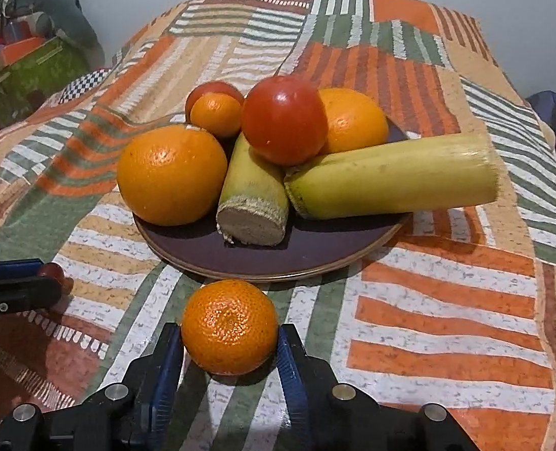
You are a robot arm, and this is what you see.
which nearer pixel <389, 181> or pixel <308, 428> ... pixel <308, 428>
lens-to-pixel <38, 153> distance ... 28.0 cm
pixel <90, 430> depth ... 5.1 cm
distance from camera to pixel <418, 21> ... 40.2 cm
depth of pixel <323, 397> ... 7.7 cm
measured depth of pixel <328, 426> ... 6.7 cm
